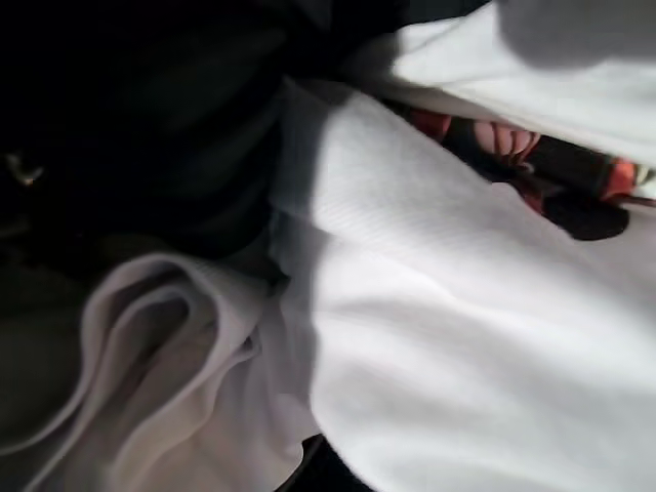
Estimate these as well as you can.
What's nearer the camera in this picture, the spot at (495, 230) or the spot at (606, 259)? spot at (495, 230)
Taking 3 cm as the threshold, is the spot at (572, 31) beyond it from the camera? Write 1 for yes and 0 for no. 1
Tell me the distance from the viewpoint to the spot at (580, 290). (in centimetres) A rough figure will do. 6
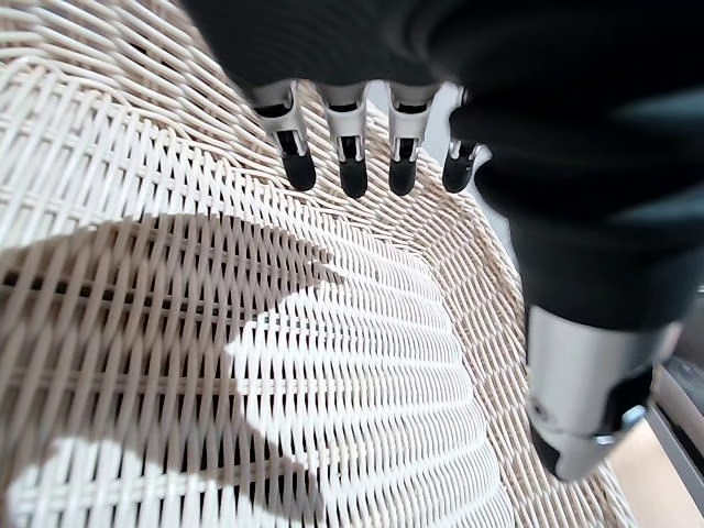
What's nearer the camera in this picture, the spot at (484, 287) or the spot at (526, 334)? spot at (526, 334)
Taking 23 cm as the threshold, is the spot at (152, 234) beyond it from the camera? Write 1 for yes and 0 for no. 0
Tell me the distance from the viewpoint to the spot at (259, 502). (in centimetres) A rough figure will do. 11
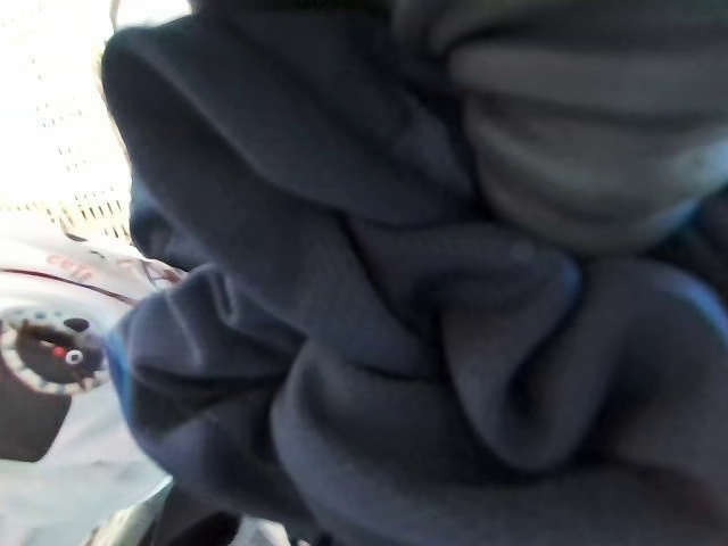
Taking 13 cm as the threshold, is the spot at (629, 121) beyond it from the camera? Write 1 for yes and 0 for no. 0
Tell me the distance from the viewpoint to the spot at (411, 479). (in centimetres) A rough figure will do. 6
